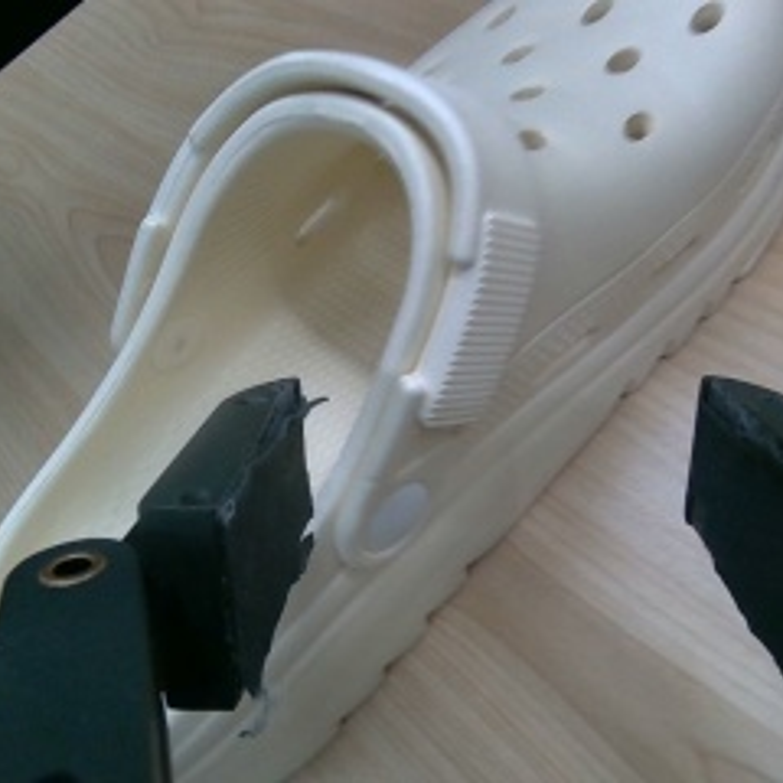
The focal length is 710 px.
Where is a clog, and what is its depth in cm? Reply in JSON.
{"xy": [487, 246], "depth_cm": 11.3}
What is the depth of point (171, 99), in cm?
32.0
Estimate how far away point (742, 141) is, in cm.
16.1
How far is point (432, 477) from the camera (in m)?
0.14
